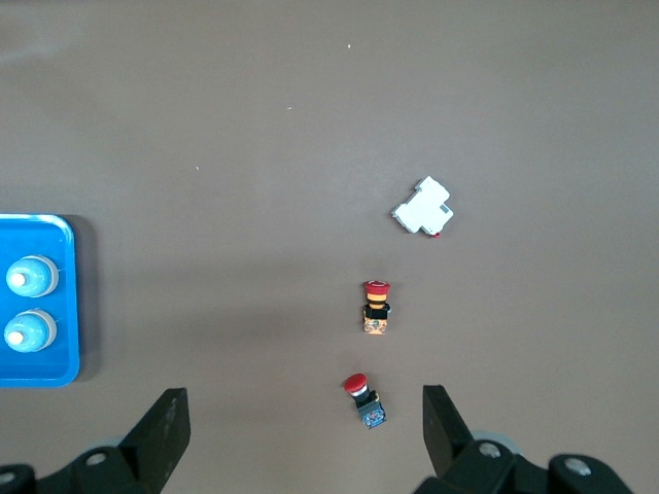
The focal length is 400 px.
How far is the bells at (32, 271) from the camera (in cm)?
59.5
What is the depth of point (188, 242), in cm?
61.5
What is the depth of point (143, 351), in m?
0.63
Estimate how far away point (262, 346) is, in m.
0.63
